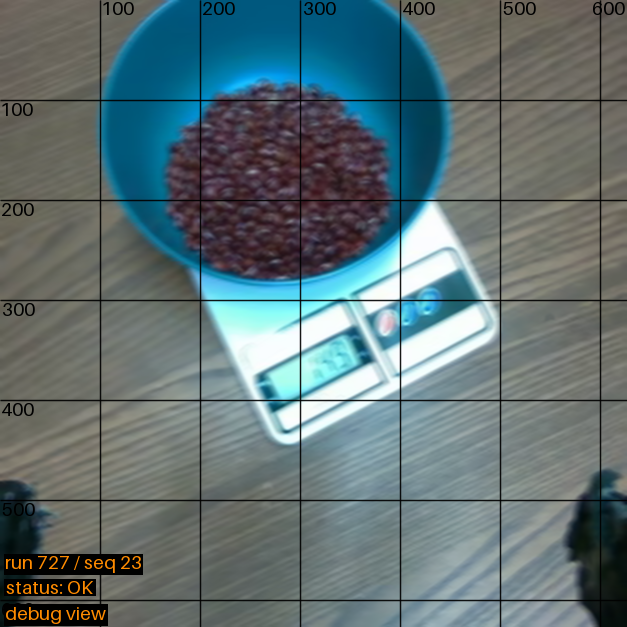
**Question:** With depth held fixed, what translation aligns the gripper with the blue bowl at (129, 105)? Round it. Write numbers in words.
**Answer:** nine centimetres to the left; four centimetres up

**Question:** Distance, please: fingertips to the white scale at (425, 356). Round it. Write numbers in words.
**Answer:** twenty-five centimetres

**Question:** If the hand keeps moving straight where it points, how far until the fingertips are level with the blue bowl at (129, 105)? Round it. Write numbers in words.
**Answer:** twenty-four centimetres

